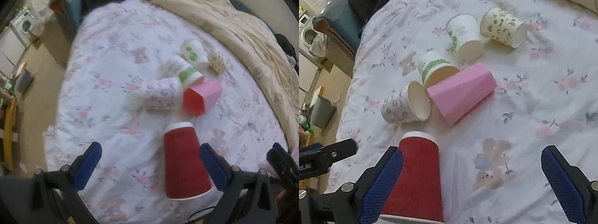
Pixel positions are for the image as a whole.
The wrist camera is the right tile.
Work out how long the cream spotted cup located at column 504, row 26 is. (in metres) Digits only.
0.090

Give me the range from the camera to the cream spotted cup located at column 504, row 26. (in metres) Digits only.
0.314

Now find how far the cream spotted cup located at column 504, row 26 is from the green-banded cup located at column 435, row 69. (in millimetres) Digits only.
142

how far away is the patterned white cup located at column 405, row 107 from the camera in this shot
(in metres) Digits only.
0.282

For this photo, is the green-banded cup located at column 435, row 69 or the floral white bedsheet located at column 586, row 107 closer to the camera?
floral white bedsheet

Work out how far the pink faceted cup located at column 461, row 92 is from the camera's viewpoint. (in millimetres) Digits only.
269

